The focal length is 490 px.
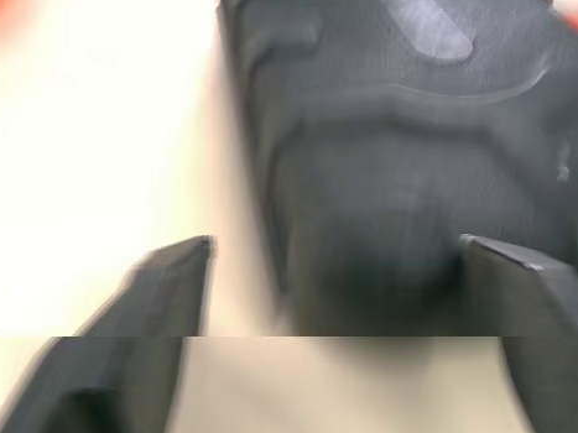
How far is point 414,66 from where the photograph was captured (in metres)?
0.15

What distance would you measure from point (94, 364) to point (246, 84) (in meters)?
0.13

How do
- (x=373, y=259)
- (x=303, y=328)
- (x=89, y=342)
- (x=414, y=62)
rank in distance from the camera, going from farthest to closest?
(x=414, y=62) > (x=303, y=328) > (x=373, y=259) > (x=89, y=342)

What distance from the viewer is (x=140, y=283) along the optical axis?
80 millimetres

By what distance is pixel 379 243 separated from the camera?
4.17 inches

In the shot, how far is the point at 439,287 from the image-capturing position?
104 mm

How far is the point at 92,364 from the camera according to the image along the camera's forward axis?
0.215 feet

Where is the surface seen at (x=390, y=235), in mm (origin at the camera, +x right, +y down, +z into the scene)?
(22, 4, 107)

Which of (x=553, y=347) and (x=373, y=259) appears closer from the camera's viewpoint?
(x=553, y=347)

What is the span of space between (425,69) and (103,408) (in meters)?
0.13

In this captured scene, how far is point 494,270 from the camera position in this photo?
0.301 ft

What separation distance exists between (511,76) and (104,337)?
5.22 inches

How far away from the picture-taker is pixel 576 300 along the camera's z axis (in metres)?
0.07

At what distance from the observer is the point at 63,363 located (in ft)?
0.22

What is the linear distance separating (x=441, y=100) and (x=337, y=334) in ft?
0.24

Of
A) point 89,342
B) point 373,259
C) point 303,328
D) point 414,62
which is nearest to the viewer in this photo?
point 89,342

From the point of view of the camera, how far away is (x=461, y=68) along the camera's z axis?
5.77 inches

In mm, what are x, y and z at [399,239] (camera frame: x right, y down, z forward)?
(24, 5, 106)

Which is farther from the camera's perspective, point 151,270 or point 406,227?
point 406,227

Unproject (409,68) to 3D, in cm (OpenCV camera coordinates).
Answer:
(3.6, -4.5, 14.8)

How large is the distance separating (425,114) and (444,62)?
0.087ft

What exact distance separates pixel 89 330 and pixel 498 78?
0.424 feet
